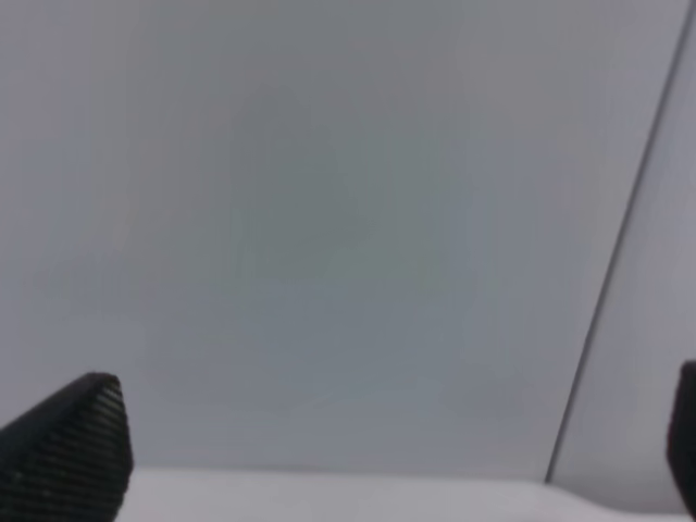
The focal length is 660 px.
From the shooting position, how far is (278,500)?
396 mm
